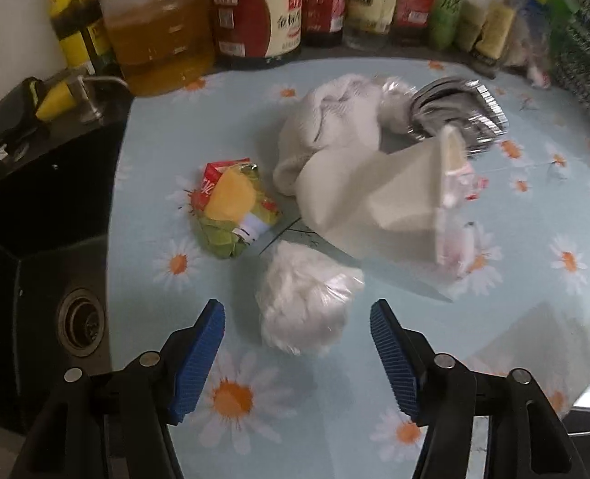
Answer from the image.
Q: Looking at this photo, what's the depth of the daisy-print table at [527, 295] (cm)? Answer in a sentence.
A: The camera's distance to the daisy-print table at [527, 295] comes out to 16.0 cm.
Q: Of the surface at [398, 89] and the surface at [305, 116], which lies nearer to the camera? Use a full sentence.
A: Of the surface at [398, 89] and the surface at [305, 116], the lower depth value goes to the surface at [305, 116].
Q: For this image, determine the depth of the surface at [419, 392]. Use cm. Use a full sentence.
A: Looking through the camera, the surface at [419, 392] is about 6.6 cm away.
Q: distance from camera to the surface at [363, 171] (cm)? Use a full sentence.
A: The camera sees the surface at [363, 171] at a depth of 13.8 cm.
Q: What's the depth to the surface at [78, 185] (cm)? Use a full sentence.
A: In camera coordinates, the surface at [78, 185] has a depth of 28.2 cm.
Q: How far does the surface at [398, 89] sit from the daisy-print table at [527, 295] (cm)? Use a full sentence.
A: The real-world distance between the daisy-print table at [527, 295] and the surface at [398, 89] is approximately 19.3 cm.
Q: Report the depth value at the surface at [103, 105]. Use cm. Tell me briefly.
A: The surface at [103, 105] is at a depth of 24.3 cm.
